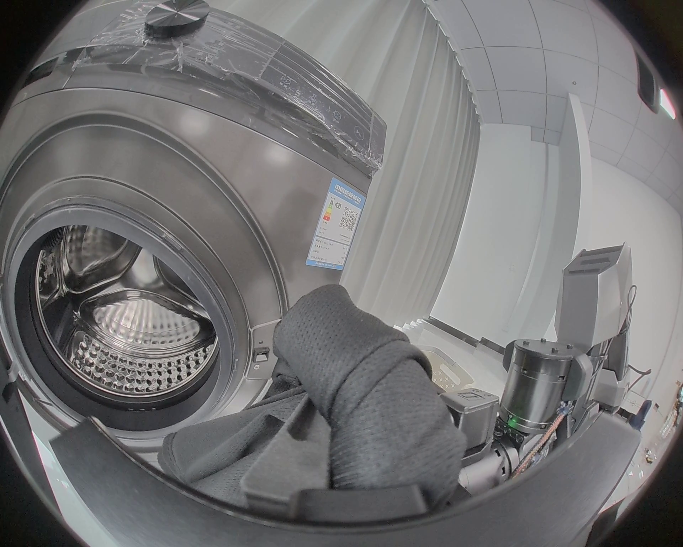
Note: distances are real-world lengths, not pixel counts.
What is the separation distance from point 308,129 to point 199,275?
0.179m

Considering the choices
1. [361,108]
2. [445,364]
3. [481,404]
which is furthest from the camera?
[445,364]

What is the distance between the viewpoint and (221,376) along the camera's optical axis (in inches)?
7.61

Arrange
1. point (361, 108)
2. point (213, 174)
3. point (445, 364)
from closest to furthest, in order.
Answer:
point (213, 174), point (361, 108), point (445, 364)

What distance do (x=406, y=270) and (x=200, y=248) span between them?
1.344m

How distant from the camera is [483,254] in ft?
5.931

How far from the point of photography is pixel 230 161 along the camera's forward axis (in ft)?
0.425

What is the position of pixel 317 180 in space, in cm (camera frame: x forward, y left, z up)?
(18.9, 2.6, 10.2)

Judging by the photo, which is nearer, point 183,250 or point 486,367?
point 183,250

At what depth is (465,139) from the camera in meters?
1.364

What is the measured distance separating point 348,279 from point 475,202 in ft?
6.578

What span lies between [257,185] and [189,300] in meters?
0.408

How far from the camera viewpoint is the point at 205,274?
0.153m

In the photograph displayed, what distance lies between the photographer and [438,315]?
2169 mm

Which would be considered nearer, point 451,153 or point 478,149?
point 451,153

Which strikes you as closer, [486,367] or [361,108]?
[361,108]

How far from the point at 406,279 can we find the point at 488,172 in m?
1.816

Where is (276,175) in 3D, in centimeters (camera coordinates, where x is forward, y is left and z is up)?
(16.0, 6.2, 9.4)

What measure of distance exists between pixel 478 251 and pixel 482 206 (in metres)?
0.541

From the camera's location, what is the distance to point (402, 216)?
107.3 centimetres

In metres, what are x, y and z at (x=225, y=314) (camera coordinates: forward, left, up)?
(0.178, 0.125, -0.045)

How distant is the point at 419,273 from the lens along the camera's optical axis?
1.527 m

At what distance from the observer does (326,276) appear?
9.80 inches
